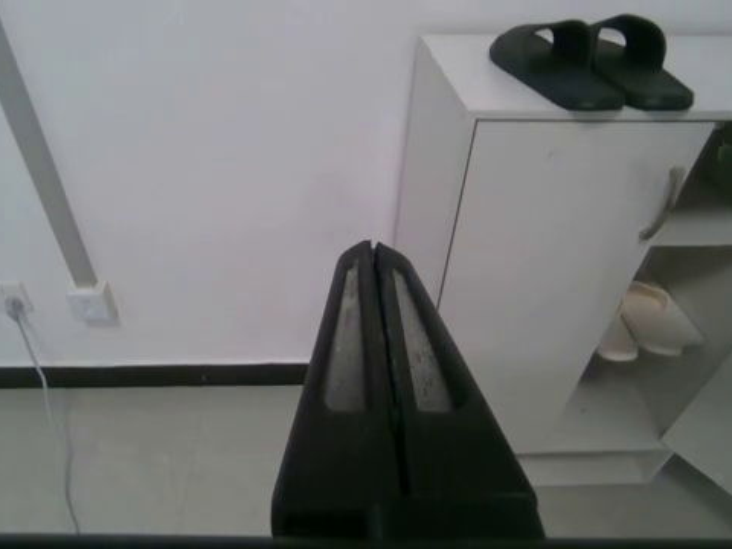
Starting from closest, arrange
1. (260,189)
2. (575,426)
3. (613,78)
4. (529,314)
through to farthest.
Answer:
(613,78), (529,314), (260,189), (575,426)

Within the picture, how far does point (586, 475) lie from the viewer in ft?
3.175

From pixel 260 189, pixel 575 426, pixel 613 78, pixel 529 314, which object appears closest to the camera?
pixel 613 78

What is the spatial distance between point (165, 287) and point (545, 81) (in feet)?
2.233

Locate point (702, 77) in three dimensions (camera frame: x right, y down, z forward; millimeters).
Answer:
(343, -202, 539)

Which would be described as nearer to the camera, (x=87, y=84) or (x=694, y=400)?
(x=87, y=84)

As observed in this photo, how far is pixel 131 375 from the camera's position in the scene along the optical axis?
3.268 ft

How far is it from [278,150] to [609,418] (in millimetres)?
735

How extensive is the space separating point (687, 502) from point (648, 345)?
41.6cm

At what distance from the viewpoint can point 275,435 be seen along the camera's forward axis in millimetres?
974

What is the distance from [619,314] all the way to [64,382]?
104.8 cm

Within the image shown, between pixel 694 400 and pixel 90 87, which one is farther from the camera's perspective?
pixel 694 400

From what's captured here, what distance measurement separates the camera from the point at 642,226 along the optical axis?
548 millimetres

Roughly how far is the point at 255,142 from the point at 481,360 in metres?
0.433

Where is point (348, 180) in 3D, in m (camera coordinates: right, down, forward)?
(-0.028, -0.142, 0.767)

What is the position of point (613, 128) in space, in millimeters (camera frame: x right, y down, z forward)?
(221, -130, 466)

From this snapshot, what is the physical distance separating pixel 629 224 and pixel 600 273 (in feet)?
0.223

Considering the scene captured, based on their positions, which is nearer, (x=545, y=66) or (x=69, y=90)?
(x=545, y=66)

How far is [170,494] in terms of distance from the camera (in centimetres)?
87.6

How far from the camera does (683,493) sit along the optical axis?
3.185 feet

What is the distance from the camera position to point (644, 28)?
529 mm

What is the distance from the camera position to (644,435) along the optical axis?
0.895m

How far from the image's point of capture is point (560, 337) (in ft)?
2.156
